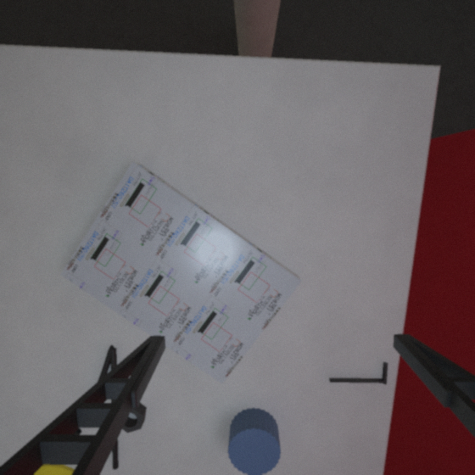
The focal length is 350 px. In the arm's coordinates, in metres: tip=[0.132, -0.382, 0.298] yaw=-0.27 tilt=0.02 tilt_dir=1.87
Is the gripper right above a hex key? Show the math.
Hex key: pixel (365, 380)
Where the gripper would land: (261, 241)
Gap right in the picture: about 0.101 m
Gap up in the picture: about -0.138 m
Picture right, in the arm's axes = (cos(yaw), sin(yaw)) = (cos(-0.27), sin(-0.27)) = (0.964, -0.267)
Picture up, in the arm's axes = (-sin(yaw), cos(yaw)) = (0.267, 0.964)
Move = gap right * picture right + gap up * picture up = 0.101 * (0.964, -0.267) + (-0.138) * (0.267, 0.964) = (0.061, -0.160) m
New position = tip + move = (0.132, -0.382) + (0.061, -0.160) = (0.193, -0.542) m
Length of the move = sqrt(0.061^2 + (-0.160)^2) = 0.171 m
Lined up (within 0.02 m)? 0.171 >= 0.02, so no
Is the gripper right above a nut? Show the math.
Nut: pixel (137, 421)
Where the gripper would land: (261, 241)
Gap right in the picture: about -0.125 m
Gap up in the picture: about -0.178 m
Picture right, in the arm's axes = (cos(yaw), sin(yaw)) = (cos(-0.27), sin(-0.27)) = (0.964, -0.267)
Picture up, in the arm's axes = (-sin(yaw), cos(yaw)) = (0.267, 0.964)
Move = gap right * picture right + gap up * picture up = -0.125 * (0.964, -0.267) + (-0.178) * (0.267, 0.964) = (-0.168, -0.138) m
New position = tip + move = (0.132, -0.382) + (-0.168, -0.138) = (-0.036, -0.520) m
Length of the move = sqrt((-0.168)^2 + (-0.138)^2) = 0.217 m
Lined up (within 0.02 m)? 0.217 >= 0.02, so no
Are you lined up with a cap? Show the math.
Cap: pixel (254, 442)
Where the gripper would land: (261, 241)
Gap right in the picture: about -0.010 m
Gap up in the picture: about -0.186 m
Picture right, in the arm's axes = (cos(yaw), sin(yaw)) = (cos(-0.27), sin(-0.27)) = (0.964, -0.267)
Picture up, in the arm's axes = (-sin(yaw), cos(yaw)) = (0.267, 0.964)
Move = gap right * picture right + gap up * picture up = -0.010 * (0.964, -0.267) + (-0.186) * (0.267, 0.964) = (-0.059, -0.177) m
New position = tip + move = (0.132, -0.382) + (-0.059, -0.177) = (0.073, -0.559) m
Length of the move = sqrt((-0.059)^2 + (-0.177)^2) = 0.187 m
Lined up (within 0.02 m)? 0.187 >= 0.02, so no
